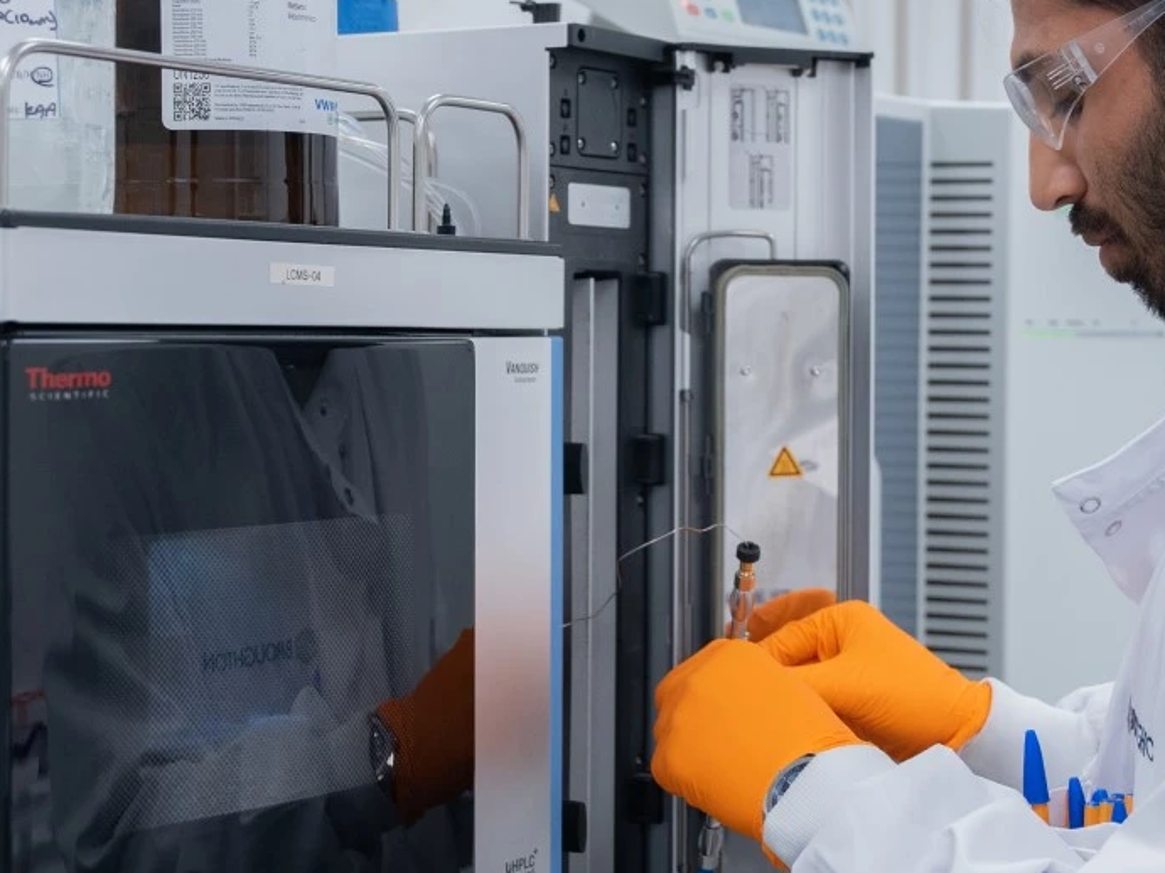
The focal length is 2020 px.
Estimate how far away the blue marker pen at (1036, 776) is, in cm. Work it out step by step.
Edge pixels: (1030, 729), (1047, 824)
Real span across the line of sight: about 6.1 cm
Span in pixels = sqrt((1047 - 1030)^2 + (824 - 729)^2) = 97 px
Depth = focal length * real span / span in pixels = 2020 * 6.1 / 97 = 127.0 cm
